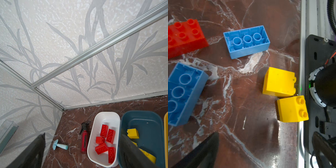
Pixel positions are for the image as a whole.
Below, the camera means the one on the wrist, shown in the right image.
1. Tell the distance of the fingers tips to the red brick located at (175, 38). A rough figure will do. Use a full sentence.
Distance from the claw tips to the red brick located at (175, 38) is estimated at 17 cm.
